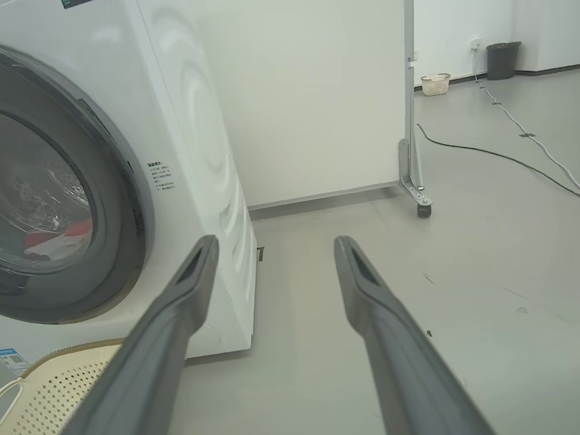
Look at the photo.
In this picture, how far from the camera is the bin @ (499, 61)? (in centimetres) 236.1 centimetres
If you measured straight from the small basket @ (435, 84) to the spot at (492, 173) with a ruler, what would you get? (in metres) 1.580 metres
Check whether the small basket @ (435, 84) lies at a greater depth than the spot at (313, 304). yes
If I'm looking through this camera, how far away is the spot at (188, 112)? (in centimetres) 51.4 centimetres
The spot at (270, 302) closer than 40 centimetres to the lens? no
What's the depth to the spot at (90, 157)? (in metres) 0.390 metres
